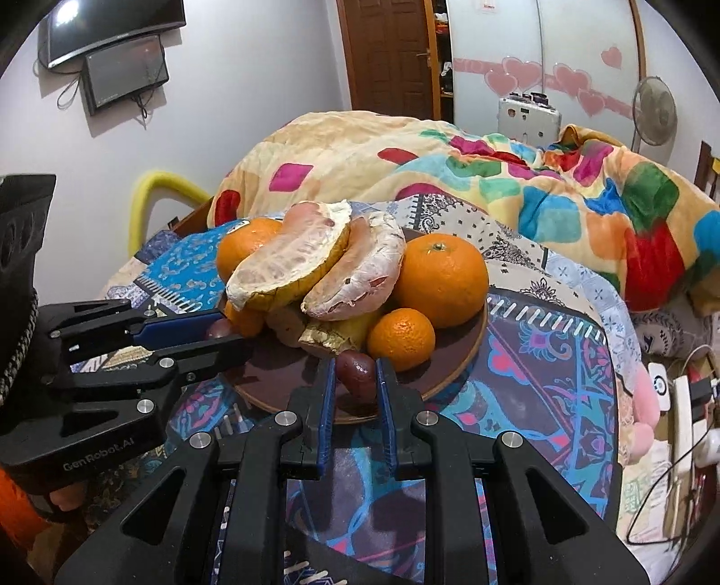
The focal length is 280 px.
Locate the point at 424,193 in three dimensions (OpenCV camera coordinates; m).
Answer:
(0.101, -0.147, 0.361)

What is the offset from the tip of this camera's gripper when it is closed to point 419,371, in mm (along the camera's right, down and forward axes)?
(36, 4, 18)

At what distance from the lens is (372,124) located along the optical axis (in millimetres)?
718

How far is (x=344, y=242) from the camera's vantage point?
6.78 inches

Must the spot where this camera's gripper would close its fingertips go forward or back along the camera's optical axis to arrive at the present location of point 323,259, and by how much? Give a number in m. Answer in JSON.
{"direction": "forward", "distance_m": 0.029}

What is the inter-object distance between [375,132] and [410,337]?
73.9 centimetres

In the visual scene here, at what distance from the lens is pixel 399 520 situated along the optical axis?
100 millimetres

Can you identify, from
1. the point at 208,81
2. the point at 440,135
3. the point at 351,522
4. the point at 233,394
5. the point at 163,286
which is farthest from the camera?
the point at 208,81

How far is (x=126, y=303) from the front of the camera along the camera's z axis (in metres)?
0.128

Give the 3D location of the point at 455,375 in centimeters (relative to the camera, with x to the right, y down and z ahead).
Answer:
(5.3, 3.9, 13.1)

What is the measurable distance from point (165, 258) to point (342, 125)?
23.17 inches

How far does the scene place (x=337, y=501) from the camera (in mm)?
110

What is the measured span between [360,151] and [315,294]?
0.495 m

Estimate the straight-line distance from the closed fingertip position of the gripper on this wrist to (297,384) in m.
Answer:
0.043

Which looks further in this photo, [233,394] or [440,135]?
[440,135]

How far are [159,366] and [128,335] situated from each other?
0.049 m

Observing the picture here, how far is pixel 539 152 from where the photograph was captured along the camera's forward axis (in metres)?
0.676

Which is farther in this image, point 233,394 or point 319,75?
point 319,75

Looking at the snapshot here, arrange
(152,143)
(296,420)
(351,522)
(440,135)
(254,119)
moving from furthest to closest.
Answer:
(254,119) > (152,143) > (440,135) > (351,522) > (296,420)

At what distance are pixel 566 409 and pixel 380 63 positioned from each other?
2.750m

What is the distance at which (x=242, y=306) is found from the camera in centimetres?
14.2

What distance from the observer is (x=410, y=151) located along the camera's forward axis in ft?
1.825

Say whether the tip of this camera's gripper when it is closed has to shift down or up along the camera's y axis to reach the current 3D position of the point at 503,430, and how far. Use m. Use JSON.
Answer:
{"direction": "down", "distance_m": 0.036}

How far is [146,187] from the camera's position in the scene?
2.954 ft

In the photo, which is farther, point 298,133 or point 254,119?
point 254,119

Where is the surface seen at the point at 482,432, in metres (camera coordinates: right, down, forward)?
(0.070, 0.072, 0.127)

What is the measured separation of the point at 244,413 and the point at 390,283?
0.116 metres
